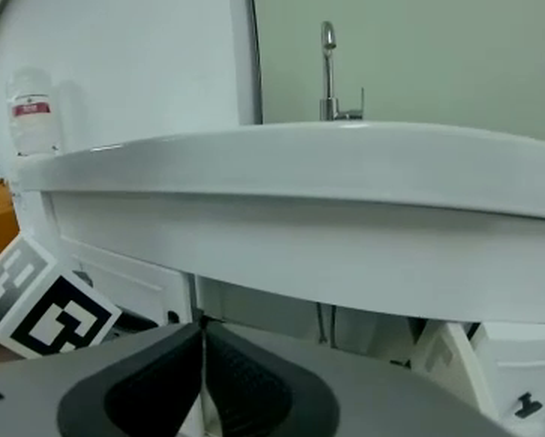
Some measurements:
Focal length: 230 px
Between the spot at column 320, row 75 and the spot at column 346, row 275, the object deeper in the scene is the spot at column 320, row 75.
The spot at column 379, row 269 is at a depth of 181 mm.
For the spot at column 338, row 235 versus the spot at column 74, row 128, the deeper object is the spot at column 74, row 128.
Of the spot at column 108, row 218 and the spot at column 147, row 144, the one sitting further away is the spot at column 108, row 218.
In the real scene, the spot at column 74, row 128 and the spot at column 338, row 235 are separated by 1347 mm, point to point.
